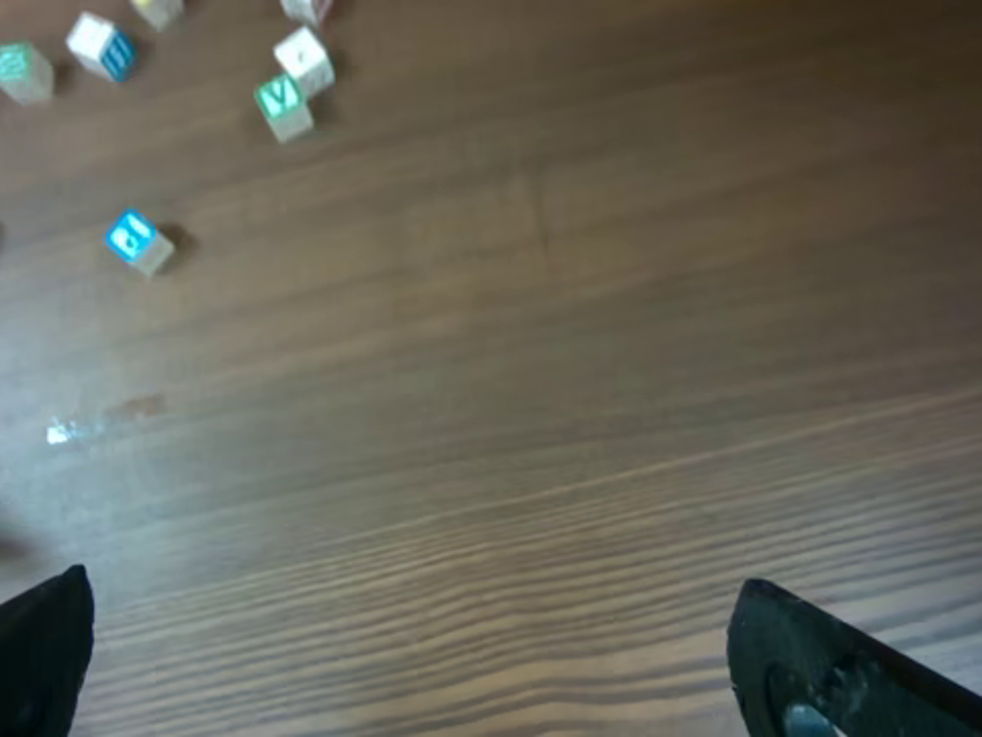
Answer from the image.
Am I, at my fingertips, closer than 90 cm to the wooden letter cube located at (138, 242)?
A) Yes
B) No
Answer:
A)
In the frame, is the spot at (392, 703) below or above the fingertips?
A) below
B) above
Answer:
A)
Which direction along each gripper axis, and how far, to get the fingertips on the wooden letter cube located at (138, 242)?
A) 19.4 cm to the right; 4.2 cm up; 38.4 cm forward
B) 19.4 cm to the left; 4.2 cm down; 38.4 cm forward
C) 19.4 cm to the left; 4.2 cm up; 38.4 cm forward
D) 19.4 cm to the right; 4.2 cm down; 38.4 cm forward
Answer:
B)
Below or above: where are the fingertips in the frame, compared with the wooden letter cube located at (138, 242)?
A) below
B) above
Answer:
A)
